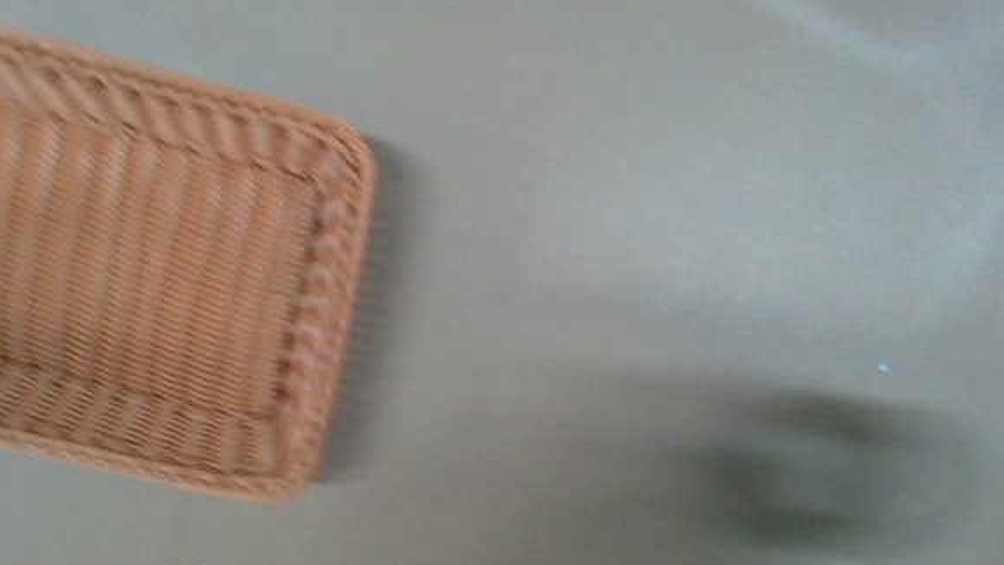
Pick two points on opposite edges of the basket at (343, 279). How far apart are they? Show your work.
Physical size ≈ 24.5 cm
Opposite edges: (52, 454), (139, 66)
Size in pixels = √((139 - 52)² + (454 - 66)²) = 398 px
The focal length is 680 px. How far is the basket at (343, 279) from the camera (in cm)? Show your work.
Distance = focal length · physical size / size in pixels = 680 · 24.5 / 398 = 41.9 cm
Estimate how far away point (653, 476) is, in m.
0.516
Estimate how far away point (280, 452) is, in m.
0.457
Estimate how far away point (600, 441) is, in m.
0.508
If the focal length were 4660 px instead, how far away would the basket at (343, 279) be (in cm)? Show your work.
Distance = focal length · physical size / size in pixels = 4660 · 24.5 / 398 = 286.9 cm
